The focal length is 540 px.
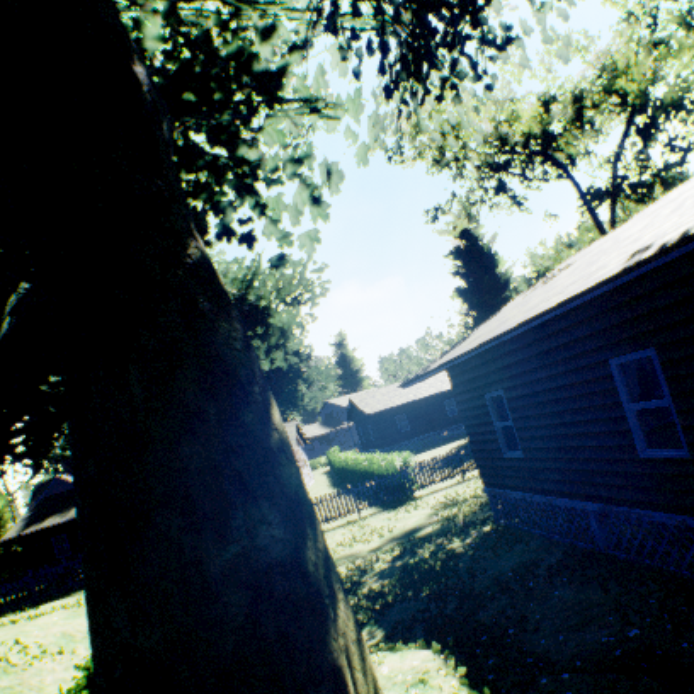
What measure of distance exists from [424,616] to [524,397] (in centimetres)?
478

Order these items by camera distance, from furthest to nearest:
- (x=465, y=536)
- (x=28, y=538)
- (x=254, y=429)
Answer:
(x=28, y=538), (x=465, y=536), (x=254, y=429)

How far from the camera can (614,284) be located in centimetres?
585

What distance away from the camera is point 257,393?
171 inches

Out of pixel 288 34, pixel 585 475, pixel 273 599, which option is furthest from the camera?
pixel 288 34

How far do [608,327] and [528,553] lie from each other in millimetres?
5687

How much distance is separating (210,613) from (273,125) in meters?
10.2

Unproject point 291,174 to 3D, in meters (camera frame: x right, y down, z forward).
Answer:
(-1.14, -3.68, 12.37)

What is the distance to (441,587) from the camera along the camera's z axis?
35.4 ft

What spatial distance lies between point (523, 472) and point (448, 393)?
129 feet

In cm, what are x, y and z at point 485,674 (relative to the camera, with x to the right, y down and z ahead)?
(163, 388, 599)

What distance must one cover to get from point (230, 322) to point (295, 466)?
127 cm

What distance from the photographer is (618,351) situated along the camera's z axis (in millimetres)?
7836

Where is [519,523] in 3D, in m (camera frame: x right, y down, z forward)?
(4.35, 4.45, 13.00)

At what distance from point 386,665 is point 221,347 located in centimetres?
543

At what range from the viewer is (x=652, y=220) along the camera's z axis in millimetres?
8748

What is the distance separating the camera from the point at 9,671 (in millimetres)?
10917

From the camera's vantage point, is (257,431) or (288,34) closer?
(257,431)

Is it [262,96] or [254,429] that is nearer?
[254,429]

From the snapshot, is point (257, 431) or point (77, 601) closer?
point (257, 431)

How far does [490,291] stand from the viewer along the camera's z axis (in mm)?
47351

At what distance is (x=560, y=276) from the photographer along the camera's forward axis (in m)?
11.5

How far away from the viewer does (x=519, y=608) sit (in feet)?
28.0
